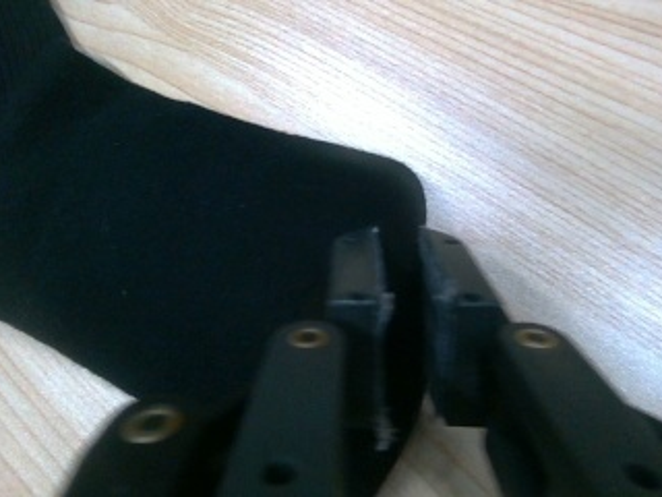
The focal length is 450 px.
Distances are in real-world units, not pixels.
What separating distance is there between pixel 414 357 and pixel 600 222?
62 mm

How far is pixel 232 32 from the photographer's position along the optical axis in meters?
0.151

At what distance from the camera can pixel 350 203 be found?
0.352ft

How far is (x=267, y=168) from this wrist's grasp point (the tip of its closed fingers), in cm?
4.1

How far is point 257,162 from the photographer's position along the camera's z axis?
0.388ft

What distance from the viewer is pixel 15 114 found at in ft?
0.490

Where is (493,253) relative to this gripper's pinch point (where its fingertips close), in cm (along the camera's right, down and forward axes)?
(2.7, -0.5, 0.0)

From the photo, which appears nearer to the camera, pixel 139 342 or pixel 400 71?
pixel 139 342

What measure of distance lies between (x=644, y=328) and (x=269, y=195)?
94 millimetres

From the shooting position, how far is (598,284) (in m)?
0.105

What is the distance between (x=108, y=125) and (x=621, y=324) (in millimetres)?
150

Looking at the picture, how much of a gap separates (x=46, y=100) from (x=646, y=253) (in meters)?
0.181

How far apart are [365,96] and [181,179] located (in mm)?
58

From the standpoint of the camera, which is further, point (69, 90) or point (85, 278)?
point (69, 90)

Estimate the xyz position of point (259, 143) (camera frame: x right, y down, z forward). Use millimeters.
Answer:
(-19, -28, 121)

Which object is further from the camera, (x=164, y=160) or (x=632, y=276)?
(x=164, y=160)

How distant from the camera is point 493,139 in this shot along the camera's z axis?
0.398ft

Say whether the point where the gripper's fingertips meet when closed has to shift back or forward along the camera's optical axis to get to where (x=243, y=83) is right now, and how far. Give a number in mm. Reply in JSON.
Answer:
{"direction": "forward", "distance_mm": 32}

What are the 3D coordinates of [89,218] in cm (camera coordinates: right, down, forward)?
(-6.4, -0.8, 12.2)

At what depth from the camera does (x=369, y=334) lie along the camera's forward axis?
7.5 cm

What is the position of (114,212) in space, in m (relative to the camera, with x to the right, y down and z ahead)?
(-0.057, -0.010, 0.122)

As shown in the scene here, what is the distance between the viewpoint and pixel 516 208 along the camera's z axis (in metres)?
0.114

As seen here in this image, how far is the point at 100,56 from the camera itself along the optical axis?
0.519ft

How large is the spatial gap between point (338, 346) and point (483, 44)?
10.7 centimetres

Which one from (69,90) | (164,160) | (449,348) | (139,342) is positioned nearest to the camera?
(449,348)

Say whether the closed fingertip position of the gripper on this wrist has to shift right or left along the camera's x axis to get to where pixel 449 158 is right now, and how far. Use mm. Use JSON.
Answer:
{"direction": "right", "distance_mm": 19}

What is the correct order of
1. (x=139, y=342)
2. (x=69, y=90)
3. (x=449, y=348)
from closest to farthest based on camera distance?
(x=449, y=348)
(x=139, y=342)
(x=69, y=90)
